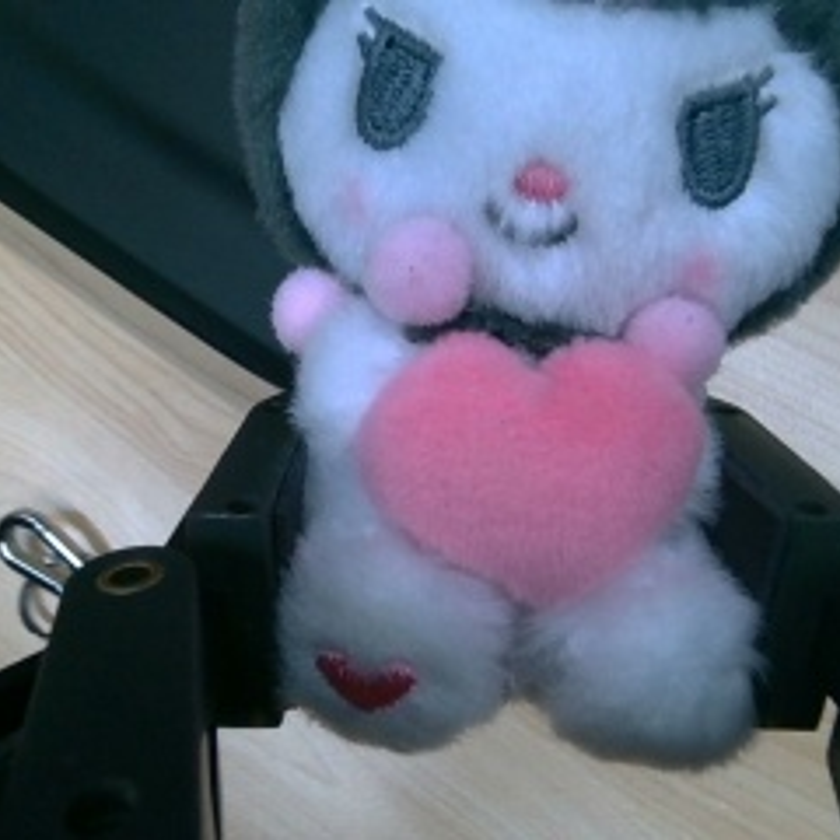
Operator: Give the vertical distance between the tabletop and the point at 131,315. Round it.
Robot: 0 cm
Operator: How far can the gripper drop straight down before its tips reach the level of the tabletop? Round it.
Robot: 15 cm
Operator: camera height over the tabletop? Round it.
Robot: 26 cm
